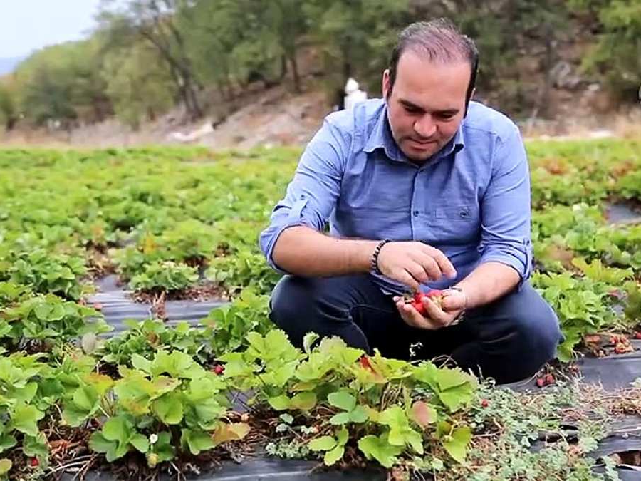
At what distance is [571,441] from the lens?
262 centimetres

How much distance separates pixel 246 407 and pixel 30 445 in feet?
1.96

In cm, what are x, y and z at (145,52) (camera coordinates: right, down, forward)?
(-779, -838, 4145)

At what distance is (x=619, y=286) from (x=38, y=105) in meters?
46.1

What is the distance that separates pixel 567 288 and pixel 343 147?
122 cm

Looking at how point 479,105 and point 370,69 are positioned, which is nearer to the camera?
point 479,105

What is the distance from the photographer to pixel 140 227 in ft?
20.9

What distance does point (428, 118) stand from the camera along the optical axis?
2.78m

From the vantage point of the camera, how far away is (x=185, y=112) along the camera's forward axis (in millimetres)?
42218

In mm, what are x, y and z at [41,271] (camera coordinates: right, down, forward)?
(-1299, 146, 4346)

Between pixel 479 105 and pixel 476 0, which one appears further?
pixel 476 0

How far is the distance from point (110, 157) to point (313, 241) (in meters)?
12.0

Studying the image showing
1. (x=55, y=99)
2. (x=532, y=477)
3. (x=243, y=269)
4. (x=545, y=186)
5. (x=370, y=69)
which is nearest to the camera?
(x=532, y=477)

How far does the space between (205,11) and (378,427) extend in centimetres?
3824

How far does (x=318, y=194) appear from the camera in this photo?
298cm

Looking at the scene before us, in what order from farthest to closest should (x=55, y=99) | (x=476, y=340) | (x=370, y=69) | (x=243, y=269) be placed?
(x=55, y=99)
(x=370, y=69)
(x=243, y=269)
(x=476, y=340)

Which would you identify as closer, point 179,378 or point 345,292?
point 179,378

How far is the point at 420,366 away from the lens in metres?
2.45

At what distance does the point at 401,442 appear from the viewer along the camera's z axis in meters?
2.23

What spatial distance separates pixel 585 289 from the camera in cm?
382

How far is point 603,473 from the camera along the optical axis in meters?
2.42

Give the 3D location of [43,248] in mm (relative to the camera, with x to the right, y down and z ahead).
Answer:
(-1617, 46, 5453)

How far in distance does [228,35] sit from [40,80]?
1411cm
